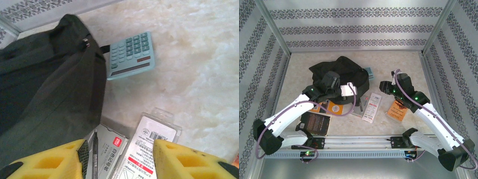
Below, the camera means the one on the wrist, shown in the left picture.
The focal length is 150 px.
For this image, determine the depth of the teal calculator at (x=130, y=56). Report lengths in mm. Number only. -> 376
For this image, determine the depth of the white blister pack at (x=149, y=149). Report lengths in mm. Number only. -> 297
For this image, determine the depth of the grey pen box at (x=108, y=149). Report lengths in mm. Number only. -> 296
need to line up on the white blister pack at (x=149, y=149), how much each way
Report lengths in mm. -> right 61 / down 164
